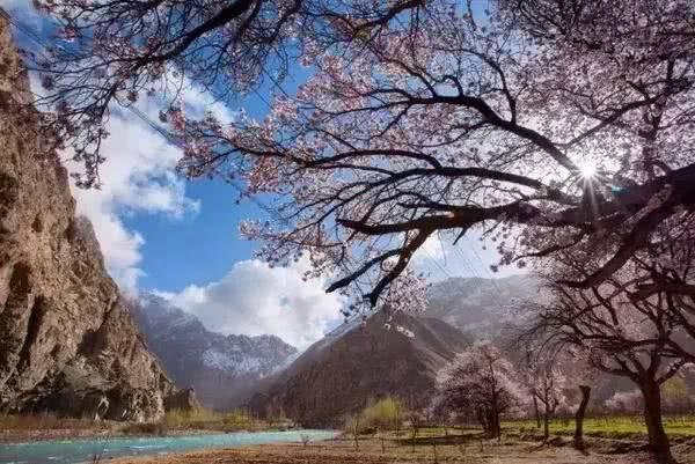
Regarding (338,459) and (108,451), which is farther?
(108,451)

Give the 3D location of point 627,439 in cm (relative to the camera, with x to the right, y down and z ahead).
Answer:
(1776, 1317, 3466)

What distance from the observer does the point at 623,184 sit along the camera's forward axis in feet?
22.8

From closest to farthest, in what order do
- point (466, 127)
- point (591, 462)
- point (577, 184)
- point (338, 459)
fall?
point (577, 184) → point (466, 127) → point (591, 462) → point (338, 459)

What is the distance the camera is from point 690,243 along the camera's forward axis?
10320 mm

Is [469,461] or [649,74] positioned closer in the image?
[649,74]

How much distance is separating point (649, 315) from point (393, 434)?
63.0m

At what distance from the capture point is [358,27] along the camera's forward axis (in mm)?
6992

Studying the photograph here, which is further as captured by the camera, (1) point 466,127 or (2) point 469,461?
(2) point 469,461

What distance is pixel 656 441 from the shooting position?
23547 millimetres

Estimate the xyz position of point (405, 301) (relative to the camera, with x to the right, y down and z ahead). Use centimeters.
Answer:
(126, 150, 1176)

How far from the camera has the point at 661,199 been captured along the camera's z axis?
6121 millimetres

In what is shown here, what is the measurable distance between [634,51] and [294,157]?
524 centimetres

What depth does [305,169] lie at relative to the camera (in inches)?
378

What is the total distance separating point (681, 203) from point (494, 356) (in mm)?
56067

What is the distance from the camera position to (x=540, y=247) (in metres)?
9.31

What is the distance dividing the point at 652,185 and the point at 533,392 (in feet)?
165

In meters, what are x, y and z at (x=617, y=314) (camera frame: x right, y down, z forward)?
(11.25, 3.42, 22.70)

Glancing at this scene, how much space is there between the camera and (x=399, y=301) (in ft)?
38.3

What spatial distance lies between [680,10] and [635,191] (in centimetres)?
258

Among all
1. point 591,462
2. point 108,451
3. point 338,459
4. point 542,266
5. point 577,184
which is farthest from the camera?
point 108,451

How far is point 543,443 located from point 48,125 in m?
38.5

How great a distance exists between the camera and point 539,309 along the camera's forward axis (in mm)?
22641
